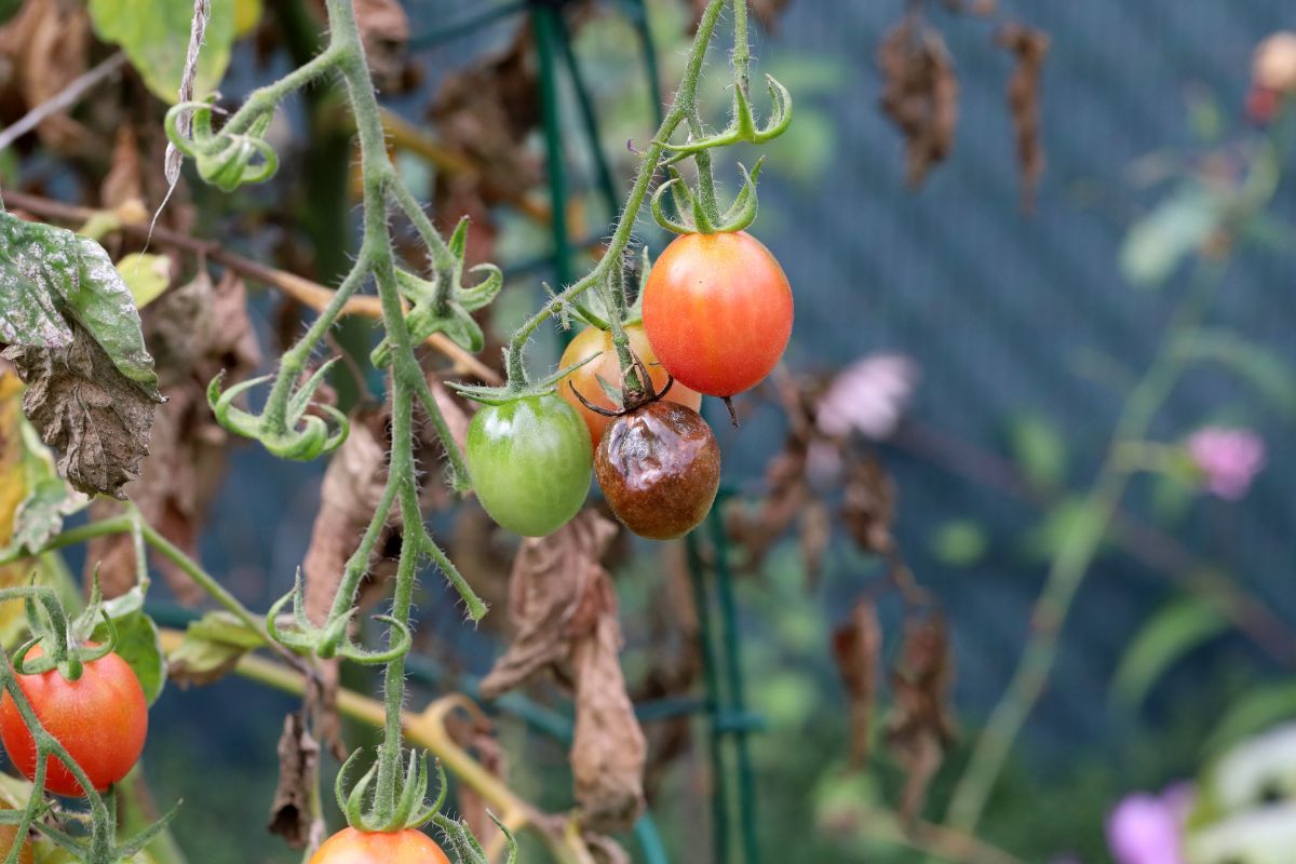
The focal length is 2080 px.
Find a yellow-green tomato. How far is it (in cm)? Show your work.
Location: (530, 462)
Edge pixels: (518, 400), (542, 535)
Size in the image = √((542 - 518)² + (535 - 400)²) = 137 px
True size ≈ 2.6 cm
Depth = focal length · true size / size in the image = 2080 · 2.6 / 137 = 39.5 cm
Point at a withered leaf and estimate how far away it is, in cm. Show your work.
Location: (577, 658)
Edge pixels: (551, 534), (616, 829)
Size in the image = √((616 - 551)² + (829 - 534)²) = 302 px
True size ≈ 7.5 cm
Depth = focal length · true size / size in the image = 2080 · 7.5 / 302 = 51.7 cm
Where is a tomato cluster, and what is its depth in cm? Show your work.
Location: (648, 432)
Edge pixels: (508, 527), (778, 264)
Size in the image = √((778 - 508)² + (527 - 264)²) = 377 px
True size ≈ 7.1 cm
Depth = focal length · true size / size in the image = 2080 · 7.1 / 377 = 39.2 cm
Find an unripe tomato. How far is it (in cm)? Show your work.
Location: (718, 311)
Edge pixels: (707, 234), (727, 395)
Size in the image = √((727 - 707)² + (395 - 234)²) = 162 px
True size ≈ 3.0 cm
Depth = focal length · true size / size in the image = 2080 · 3.0 / 162 = 38.5 cm
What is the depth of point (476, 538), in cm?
77.2
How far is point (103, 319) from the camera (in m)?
0.398
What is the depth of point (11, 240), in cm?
40.1
